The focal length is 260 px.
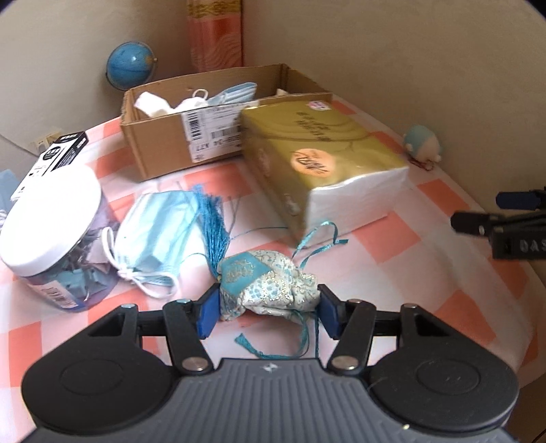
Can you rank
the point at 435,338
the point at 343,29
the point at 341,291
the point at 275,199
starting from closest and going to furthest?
the point at 435,338 → the point at 341,291 → the point at 275,199 → the point at 343,29

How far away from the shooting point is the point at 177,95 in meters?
0.298

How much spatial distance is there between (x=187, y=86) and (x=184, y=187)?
0.553ft

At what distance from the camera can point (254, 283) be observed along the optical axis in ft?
0.424

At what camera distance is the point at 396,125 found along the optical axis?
1.080 ft

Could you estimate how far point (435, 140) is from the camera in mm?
254

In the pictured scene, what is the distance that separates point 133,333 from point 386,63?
0.423 meters

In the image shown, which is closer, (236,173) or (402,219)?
(402,219)

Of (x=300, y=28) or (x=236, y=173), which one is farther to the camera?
(x=300, y=28)

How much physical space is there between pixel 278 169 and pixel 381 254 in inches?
4.09

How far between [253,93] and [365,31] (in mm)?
222

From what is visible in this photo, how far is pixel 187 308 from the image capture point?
9.8 centimetres

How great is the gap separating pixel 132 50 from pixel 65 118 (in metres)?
0.486

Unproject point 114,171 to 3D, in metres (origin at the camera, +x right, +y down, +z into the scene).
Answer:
(-0.188, -0.069, 0.259)

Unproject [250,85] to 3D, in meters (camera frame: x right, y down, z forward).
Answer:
(-0.026, -0.185, 0.290)

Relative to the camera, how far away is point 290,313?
13.4cm

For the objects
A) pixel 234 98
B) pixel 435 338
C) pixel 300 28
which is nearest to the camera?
pixel 435 338

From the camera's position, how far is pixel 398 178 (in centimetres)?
17.6

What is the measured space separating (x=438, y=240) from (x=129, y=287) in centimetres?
26.2

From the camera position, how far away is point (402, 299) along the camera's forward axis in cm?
16.2

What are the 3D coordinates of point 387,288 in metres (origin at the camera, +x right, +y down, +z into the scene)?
(0.086, 0.044, 0.168)

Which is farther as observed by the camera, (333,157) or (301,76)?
(301,76)

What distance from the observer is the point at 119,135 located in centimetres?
31.8
